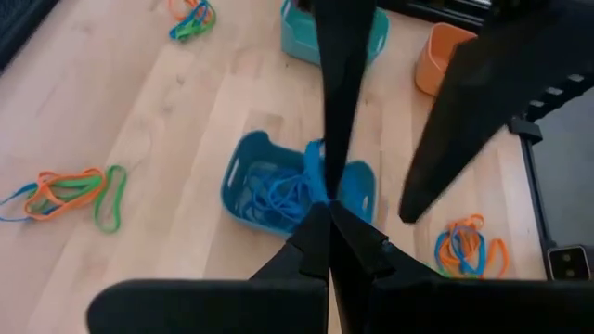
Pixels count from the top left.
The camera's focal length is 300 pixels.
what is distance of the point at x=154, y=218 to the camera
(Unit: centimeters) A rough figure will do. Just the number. 33
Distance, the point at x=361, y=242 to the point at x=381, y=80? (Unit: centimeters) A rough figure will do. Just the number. 44
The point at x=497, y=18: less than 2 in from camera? nope
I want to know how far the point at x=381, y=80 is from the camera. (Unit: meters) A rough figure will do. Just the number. 0.47
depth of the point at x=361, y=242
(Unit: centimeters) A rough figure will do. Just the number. 7
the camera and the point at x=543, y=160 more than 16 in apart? yep
